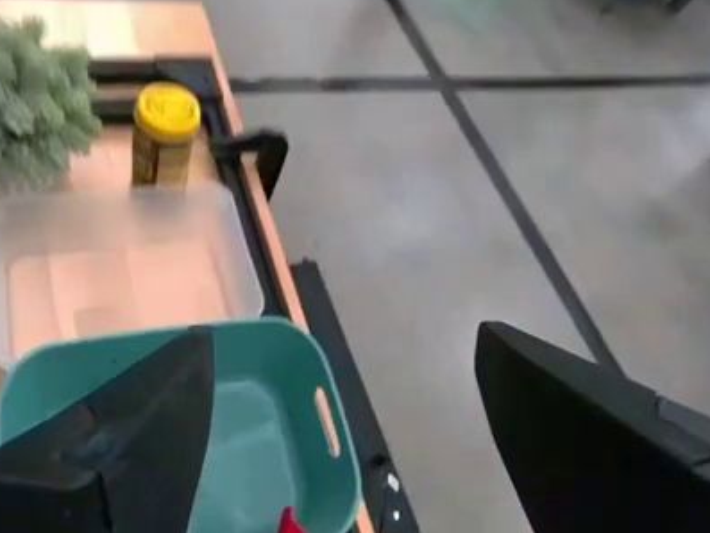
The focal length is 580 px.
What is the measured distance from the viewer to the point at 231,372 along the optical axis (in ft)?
1.424

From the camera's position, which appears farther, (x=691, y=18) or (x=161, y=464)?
(x=691, y=18)

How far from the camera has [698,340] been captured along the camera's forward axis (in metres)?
1.869

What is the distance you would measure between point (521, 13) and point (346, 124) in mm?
1253

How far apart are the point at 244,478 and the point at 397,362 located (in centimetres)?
108.8

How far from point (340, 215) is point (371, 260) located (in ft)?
0.519

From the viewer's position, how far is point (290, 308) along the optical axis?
1.581 feet

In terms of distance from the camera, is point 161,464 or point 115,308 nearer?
point 161,464

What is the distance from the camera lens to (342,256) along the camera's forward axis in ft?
5.202

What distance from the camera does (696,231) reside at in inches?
85.29

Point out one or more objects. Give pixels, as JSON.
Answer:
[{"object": "clear tray", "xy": [118, 274]}]

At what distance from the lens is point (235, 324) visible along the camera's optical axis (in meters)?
0.390

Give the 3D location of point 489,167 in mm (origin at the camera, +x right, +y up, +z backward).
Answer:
(436, 329, -1981)

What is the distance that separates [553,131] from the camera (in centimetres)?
220.5

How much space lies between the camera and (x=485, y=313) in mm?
1653

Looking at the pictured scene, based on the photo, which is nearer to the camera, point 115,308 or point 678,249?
point 115,308

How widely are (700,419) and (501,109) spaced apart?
7.340 feet

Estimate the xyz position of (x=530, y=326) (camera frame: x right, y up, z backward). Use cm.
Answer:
(47.9, -16.5, -168.1)
